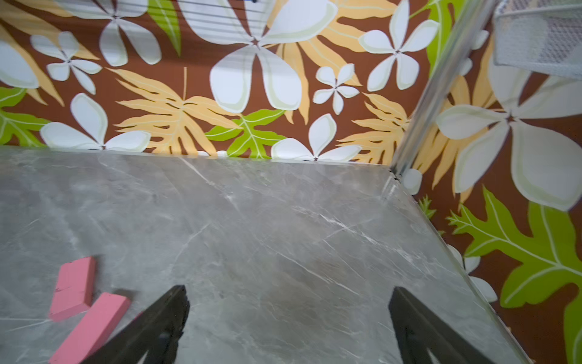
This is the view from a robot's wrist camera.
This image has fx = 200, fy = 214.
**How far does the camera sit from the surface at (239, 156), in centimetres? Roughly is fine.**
52 centimetres

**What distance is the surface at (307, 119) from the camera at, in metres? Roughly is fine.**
0.47 metres

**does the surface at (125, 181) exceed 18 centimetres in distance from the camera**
Yes

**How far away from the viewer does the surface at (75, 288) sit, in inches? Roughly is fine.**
9 inches

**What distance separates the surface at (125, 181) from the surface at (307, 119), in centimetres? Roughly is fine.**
38 centimetres

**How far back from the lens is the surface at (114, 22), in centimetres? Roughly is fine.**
35 centimetres

